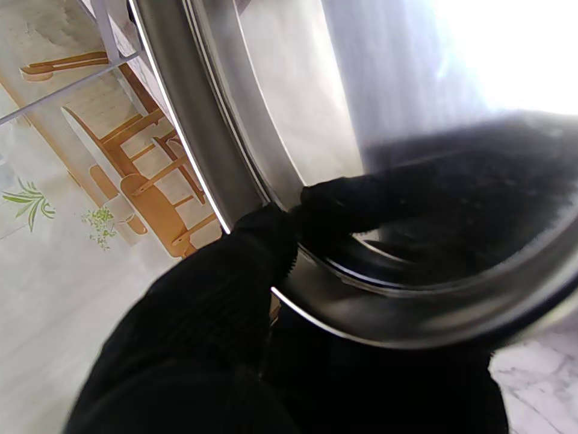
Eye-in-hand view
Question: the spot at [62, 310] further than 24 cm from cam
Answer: yes

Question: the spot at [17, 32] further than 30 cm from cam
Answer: yes

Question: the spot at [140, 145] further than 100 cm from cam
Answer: no

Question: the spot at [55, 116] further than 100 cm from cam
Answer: no

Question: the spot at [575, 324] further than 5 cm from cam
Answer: yes

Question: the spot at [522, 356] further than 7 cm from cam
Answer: yes

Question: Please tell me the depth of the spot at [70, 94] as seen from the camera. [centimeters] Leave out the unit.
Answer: 60.0

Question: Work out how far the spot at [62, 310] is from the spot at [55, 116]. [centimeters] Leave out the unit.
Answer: 34.1

